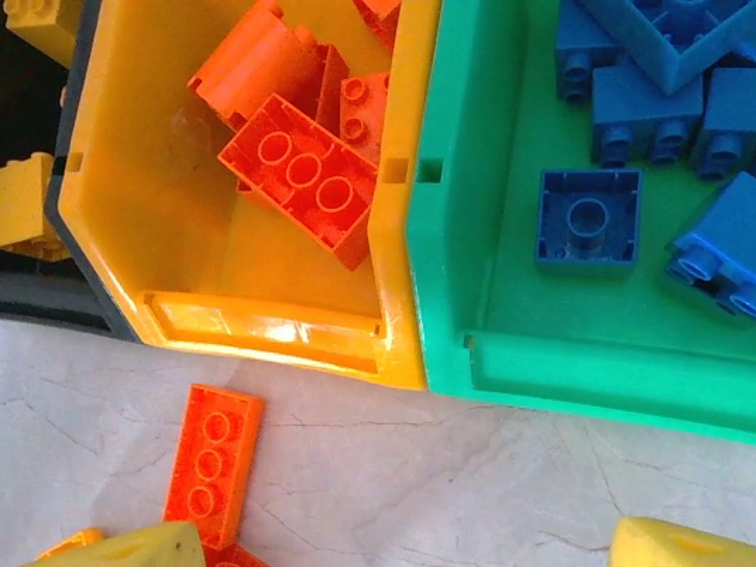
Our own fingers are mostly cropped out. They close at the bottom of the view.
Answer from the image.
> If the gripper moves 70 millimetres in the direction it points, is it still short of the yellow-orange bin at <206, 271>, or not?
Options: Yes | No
Yes
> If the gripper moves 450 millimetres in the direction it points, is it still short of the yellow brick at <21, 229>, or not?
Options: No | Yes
No
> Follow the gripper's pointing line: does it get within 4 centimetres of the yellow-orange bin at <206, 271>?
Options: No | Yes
No
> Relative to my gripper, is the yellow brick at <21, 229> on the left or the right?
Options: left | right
left
